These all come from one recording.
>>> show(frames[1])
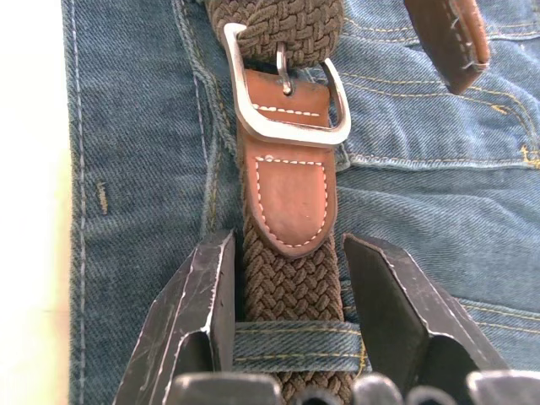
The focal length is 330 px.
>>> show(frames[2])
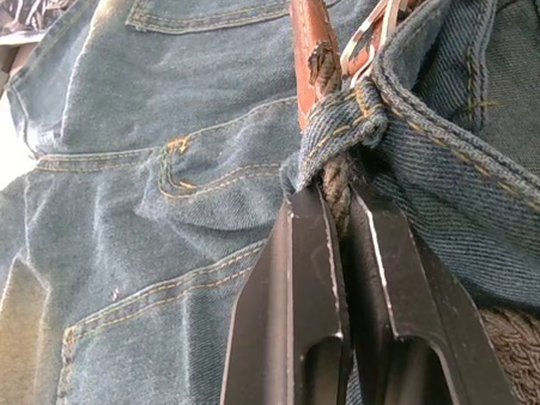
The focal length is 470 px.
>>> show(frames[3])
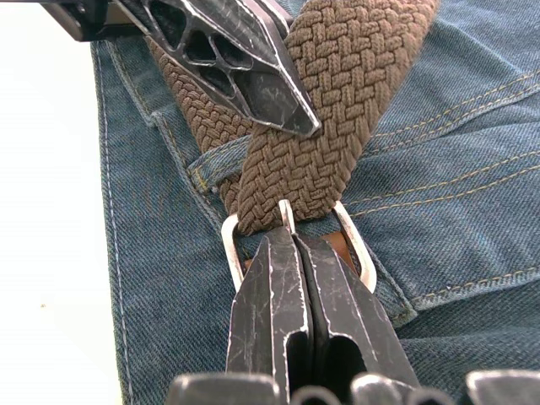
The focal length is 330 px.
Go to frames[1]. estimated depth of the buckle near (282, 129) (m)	0.101
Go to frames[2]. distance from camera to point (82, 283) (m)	0.249
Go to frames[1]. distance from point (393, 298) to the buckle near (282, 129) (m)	0.057
